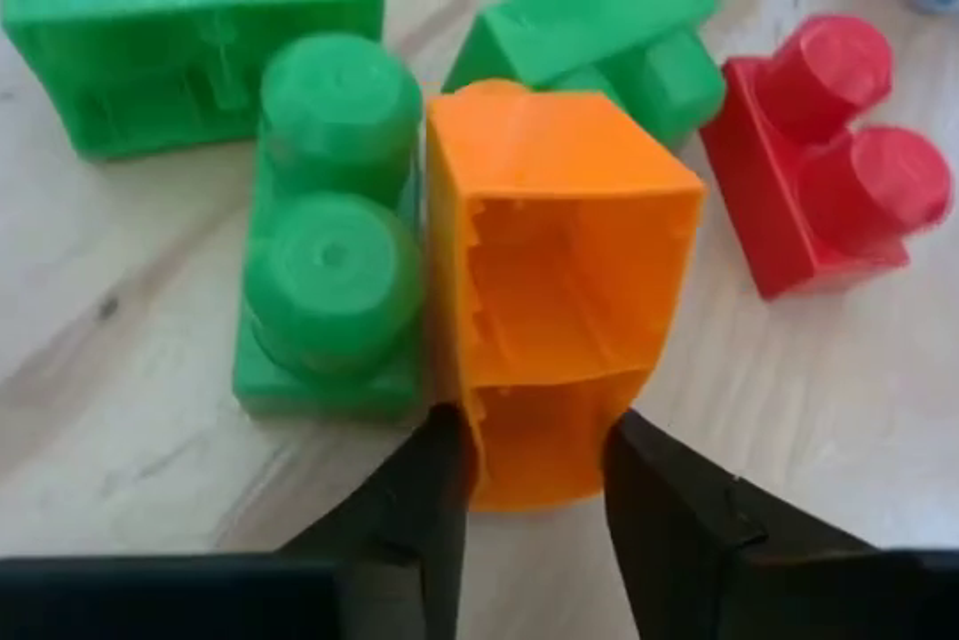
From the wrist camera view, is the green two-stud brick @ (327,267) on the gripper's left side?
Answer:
yes
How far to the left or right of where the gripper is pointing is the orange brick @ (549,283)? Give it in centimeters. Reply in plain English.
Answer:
To line the gripper up with the orange brick @ (549,283), it needs to move 0.2 cm right.
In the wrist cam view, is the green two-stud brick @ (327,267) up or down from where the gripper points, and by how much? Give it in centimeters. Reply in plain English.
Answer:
Relative to where the jaws point in the wrist view, the green two-stud brick @ (327,267) is 3.5 cm up.
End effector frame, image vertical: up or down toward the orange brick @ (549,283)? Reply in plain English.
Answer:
To face the orange brick @ (549,283) head-on, the arm should shift in its camera frame up.
